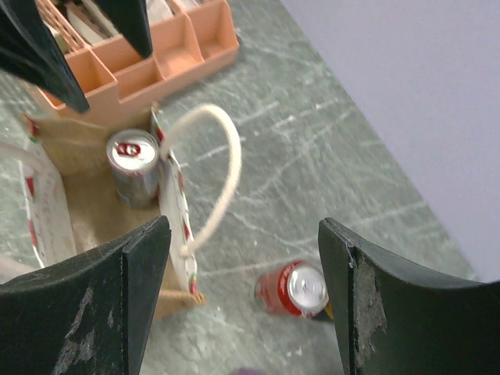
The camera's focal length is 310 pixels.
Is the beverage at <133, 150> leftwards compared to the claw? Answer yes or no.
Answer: Yes.
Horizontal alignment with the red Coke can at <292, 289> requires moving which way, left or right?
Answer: Right.
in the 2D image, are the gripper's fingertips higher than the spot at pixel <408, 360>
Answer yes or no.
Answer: Yes.
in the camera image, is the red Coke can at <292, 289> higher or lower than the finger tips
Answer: Lower.
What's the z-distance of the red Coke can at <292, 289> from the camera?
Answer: 34.6 cm.
